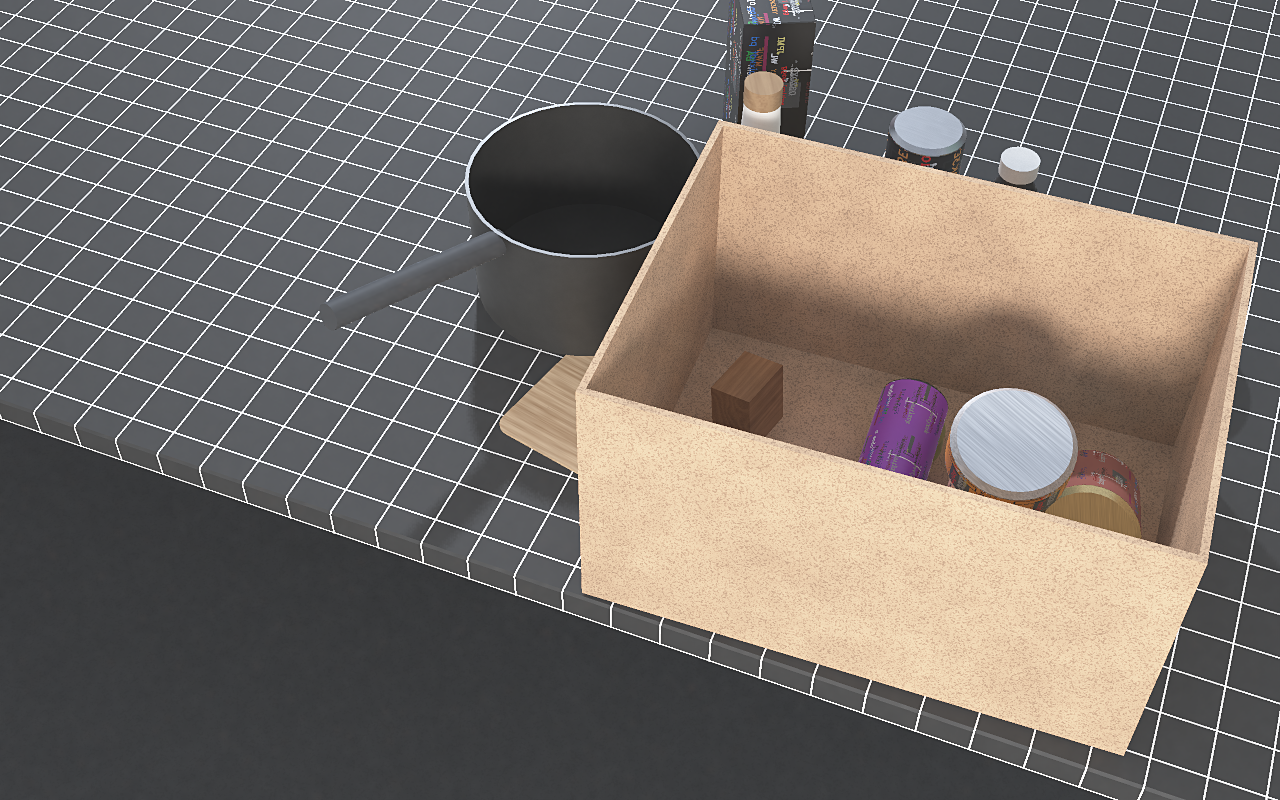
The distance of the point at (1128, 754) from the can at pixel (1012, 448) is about 0.23 meters.
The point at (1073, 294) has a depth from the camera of 1.24 meters.
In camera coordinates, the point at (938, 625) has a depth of 1.10 meters.
